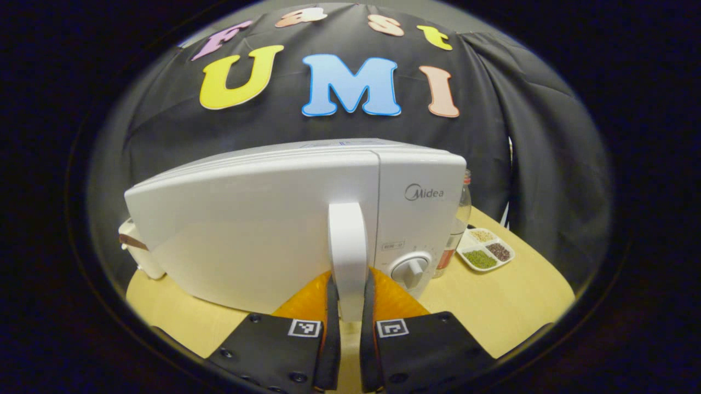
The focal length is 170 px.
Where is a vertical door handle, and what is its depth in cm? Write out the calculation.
Pixel: (347, 251)
Endpoints: (331, 262), (367, 261)
Size in the image = √((367 - 331)² + (262 - 261)²) = 36 px
True size ≈ 2.1 cm
Depth = focal length × true size / size in the image = 170 × 2.1 / 36 = 9.9 cm
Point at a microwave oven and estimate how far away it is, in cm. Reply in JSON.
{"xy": [285, 219], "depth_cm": 11.4}
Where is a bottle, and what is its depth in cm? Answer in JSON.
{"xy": [457, 224], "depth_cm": 21.7}
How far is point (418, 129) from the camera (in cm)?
65.1
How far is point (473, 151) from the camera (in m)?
0.679
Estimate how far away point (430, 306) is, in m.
0.223
